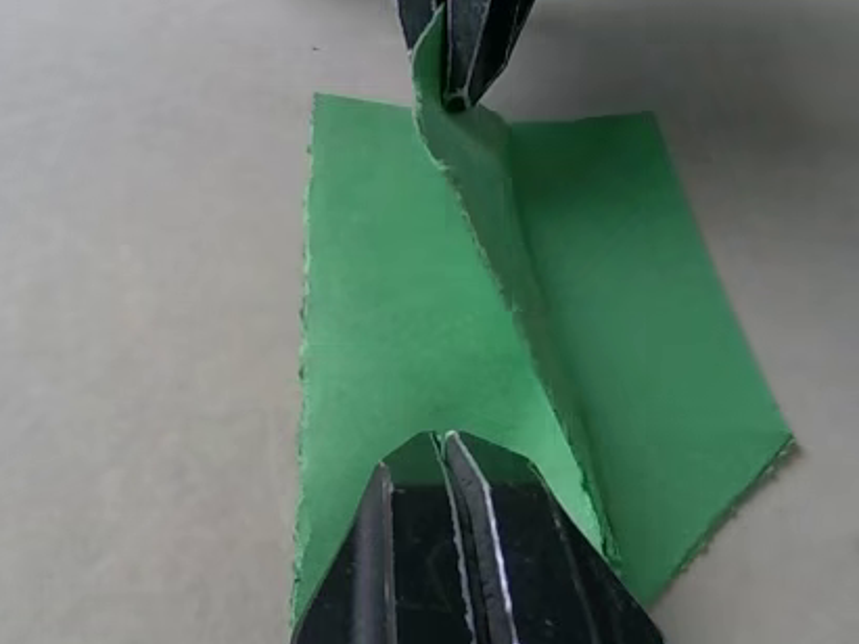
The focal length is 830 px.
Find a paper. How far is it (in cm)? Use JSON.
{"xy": [621, 381], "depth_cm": 11.8}
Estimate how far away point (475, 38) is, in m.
0.14
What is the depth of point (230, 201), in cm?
13.5
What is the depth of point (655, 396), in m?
0.12
